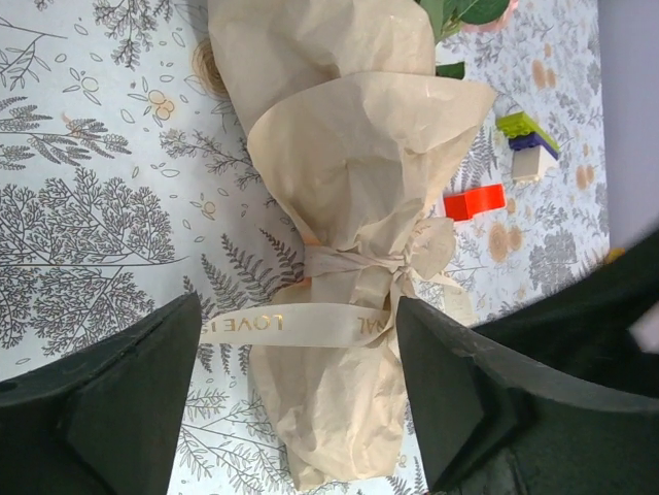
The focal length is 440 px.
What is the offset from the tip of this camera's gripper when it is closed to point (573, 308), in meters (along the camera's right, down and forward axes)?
(0.104, 0.003, 0.027)

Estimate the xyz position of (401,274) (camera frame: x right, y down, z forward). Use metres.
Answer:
(0.045, 0.018, 0.286)

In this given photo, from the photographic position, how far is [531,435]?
64 mm

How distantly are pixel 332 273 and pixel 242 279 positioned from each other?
2.36 inches

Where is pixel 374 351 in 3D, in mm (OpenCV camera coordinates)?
(26, 62, 266)

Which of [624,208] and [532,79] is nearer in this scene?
[532,79]

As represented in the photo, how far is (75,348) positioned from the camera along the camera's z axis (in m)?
0.221

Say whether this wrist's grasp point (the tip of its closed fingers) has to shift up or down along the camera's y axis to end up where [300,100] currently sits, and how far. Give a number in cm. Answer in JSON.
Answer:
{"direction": "up", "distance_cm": 10.8}

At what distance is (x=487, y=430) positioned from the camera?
0.079 m

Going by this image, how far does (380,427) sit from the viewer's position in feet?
0.974

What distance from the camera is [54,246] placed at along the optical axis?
21.7 cm

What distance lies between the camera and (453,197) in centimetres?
44.0

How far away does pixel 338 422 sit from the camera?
26.4cm

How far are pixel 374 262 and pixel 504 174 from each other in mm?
331

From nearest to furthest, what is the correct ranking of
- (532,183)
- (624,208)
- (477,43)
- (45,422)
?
(45,422) → (477,43) → (532,183) → (624,208)

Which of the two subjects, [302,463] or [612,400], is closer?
[612,400]

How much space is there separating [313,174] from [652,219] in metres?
0.707

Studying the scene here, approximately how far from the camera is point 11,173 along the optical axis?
8.14 inches

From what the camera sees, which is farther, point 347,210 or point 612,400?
point 347,210

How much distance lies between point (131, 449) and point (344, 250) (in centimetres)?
19.5

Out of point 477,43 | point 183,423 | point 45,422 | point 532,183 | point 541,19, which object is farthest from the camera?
point 541,19

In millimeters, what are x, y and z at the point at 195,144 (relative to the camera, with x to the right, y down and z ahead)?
(-84, -64, 272)

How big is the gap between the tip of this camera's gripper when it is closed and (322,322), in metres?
0.111

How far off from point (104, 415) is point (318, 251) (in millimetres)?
218

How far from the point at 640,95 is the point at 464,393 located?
88.2 cm

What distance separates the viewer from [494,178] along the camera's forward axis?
51.8cm

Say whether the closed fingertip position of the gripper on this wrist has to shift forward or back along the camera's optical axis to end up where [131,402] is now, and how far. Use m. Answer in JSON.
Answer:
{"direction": "back", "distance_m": 0.061}
